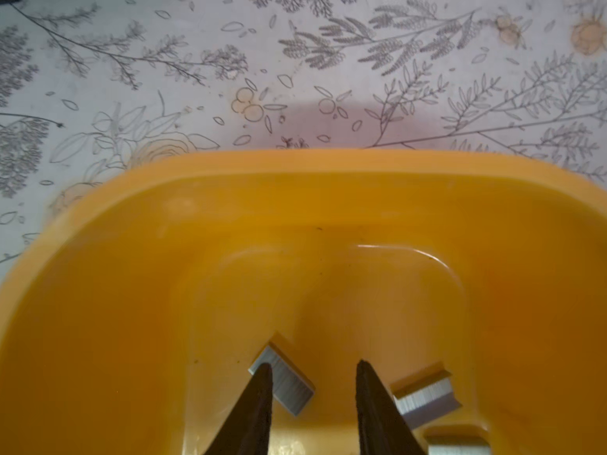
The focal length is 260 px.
the staples is the destination; in depth from the camera, the yellow tray at pixel (309, 163) goes farther
The vertical direction in the image that takes the gripper away from the yellow tray at pixel (309, 163) is down.
the on-screen vertical direction for getting the yellow tray at pixel (309, 163) to the staples is down
